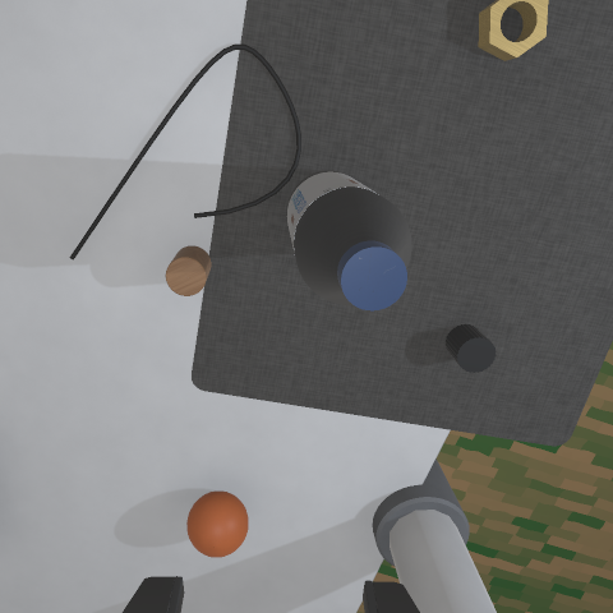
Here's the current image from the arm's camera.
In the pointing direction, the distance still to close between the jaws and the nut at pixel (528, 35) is 0.35 m.
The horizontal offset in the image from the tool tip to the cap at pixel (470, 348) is 0.16 m right.
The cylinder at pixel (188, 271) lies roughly 0.31 m from the fingertips.
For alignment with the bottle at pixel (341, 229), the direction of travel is right.
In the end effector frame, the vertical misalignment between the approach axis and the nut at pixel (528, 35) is 0.08 m up.
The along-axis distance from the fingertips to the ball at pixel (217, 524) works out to 0.25 m.
